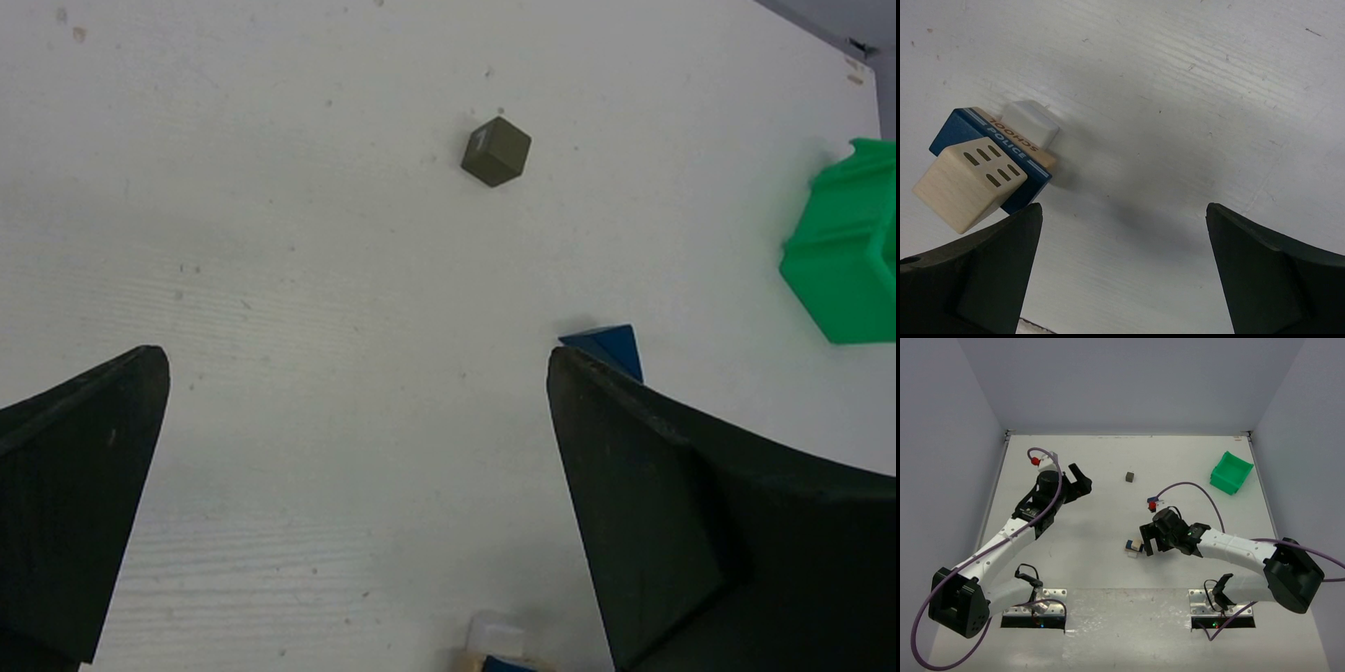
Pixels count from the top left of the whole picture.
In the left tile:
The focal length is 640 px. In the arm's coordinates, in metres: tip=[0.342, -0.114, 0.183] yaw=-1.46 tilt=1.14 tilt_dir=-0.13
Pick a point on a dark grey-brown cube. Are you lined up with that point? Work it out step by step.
Dark grey-brown cube: pixel (496, 150)
Where the gripper would land if lowered straight down: (189, 418)
Gap right in the picture ≈ 0.168 m
Gap up in the picture ≈ 0.164 m
Picture right, in the arm's axes = (cos(yaw), sin(yaw)) = (cos(-1.46), sin(-1.46)) = (0.111, -0.994)
Picture up, in the arm's axes = (-sin(yaw), cos(yaw)) = (0.994, 0.111)
Move = gap right × picture right + gap up × picture up = 0.168 × (0.111, -0.994) + 0.164 × (0.994, 0.111) = (0.182, -0.149) m
Goal = tip + move = (0.342, -0.114) + (0.182, -0.149) = (0.524, -0.263) m
Length of the move = √(0.182² + (-0.149)²) = 0.235 m
Lined up (within 0.02 m)? 0.235 ≥ 0.02, so no
